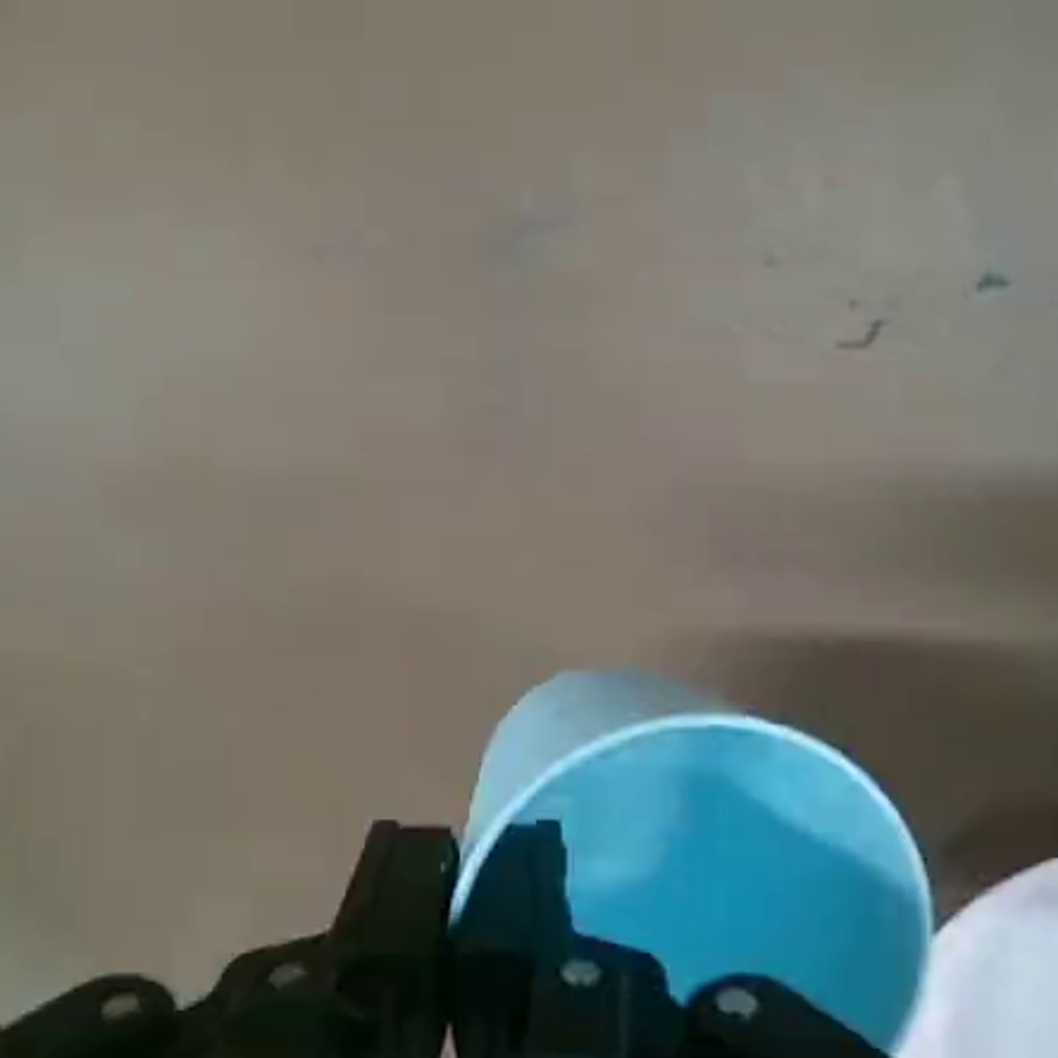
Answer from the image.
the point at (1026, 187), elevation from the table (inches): 0
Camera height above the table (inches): 11
